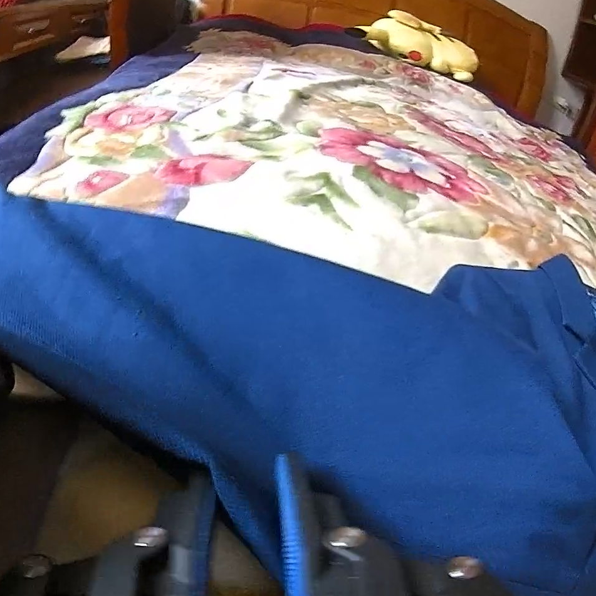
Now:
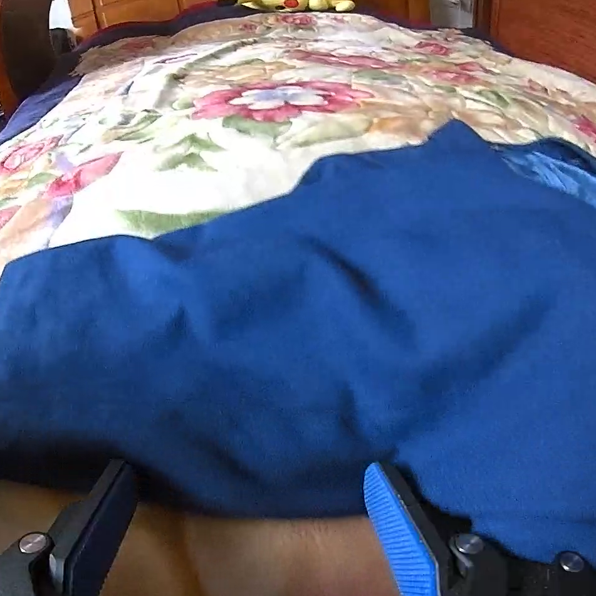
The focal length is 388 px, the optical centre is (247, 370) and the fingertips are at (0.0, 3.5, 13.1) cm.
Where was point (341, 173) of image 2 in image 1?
[478, 289]
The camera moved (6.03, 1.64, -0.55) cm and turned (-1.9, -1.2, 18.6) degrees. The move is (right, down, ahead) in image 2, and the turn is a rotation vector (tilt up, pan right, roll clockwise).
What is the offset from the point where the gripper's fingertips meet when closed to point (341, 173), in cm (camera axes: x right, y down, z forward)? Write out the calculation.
Same point in image 1: (478, 289)
Lens distortion: too large to triangulate
Estimated depth ≈ 17.7 cm
Right of the camera ≈ 4.8 cm
Down from the camera ≈ -10.1 cm
From the fingertips = (right, down, depth) − fingertips = (4.8, -10.1, 17.7) − (0.0, 3.5, 13.1) = (4.8, -13.6, 4.6) cm
Would the fingertips close on that exact spot? no
